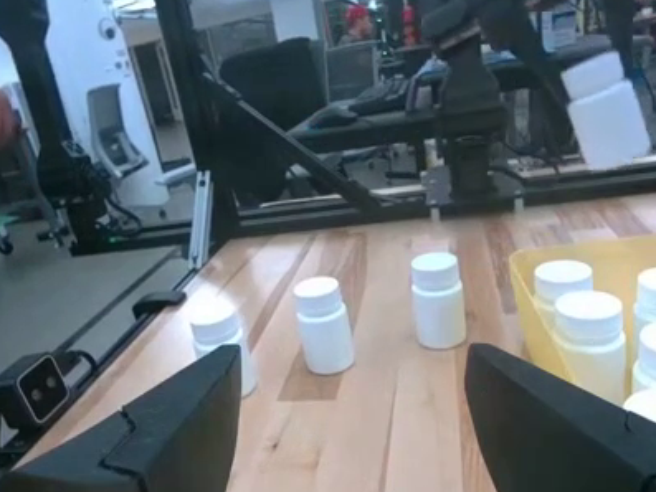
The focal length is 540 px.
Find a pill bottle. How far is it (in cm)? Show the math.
Pixel: (590, 337)
Endpoints: (559, 347), (625, 347)
Apparent size = 625 - 559 = 66 px
Physical size ≈ 3.7 cm
Depth = focal length · physical size / apparent size = 540 · 3.7 / 66 = 30.3 cm
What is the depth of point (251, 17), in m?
3.420
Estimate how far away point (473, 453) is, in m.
0.322
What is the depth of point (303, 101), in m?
1.749
